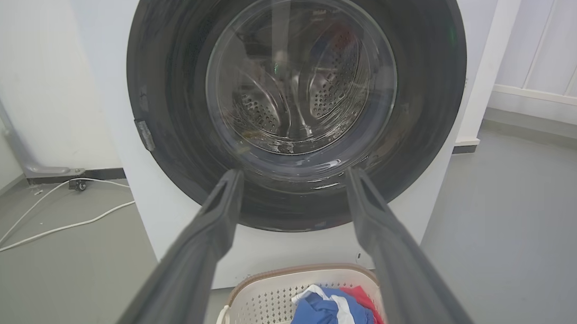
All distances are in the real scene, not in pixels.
How far apart, point to point, are point (571, 280) and point (388, 34)? -> 850mm
What is the range offset of point (571, 280) behind point (388, 34)? -> 257mm
What margin of depth does point (575, 112) have over point (316, 107)? -> 942mm
